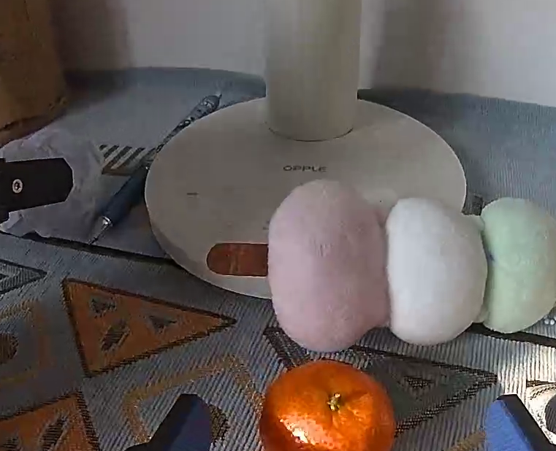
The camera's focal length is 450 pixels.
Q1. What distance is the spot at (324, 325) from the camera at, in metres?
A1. 0.133

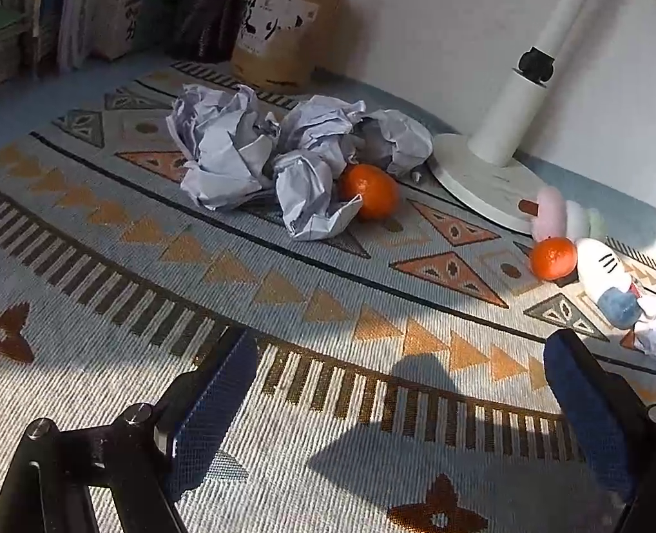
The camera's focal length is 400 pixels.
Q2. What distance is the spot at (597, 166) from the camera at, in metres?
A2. 0.416

